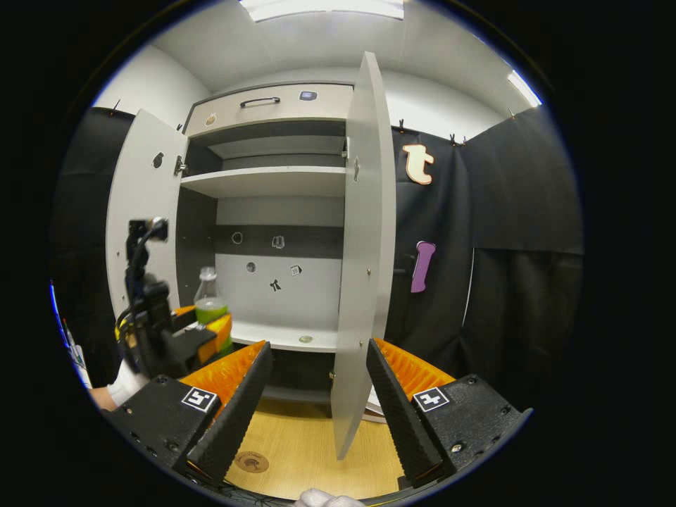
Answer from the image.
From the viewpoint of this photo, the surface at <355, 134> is 33.0 centimeters away.
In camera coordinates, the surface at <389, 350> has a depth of 12.5 centimeters.
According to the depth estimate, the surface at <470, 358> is 89.9 centimeters from the camera.
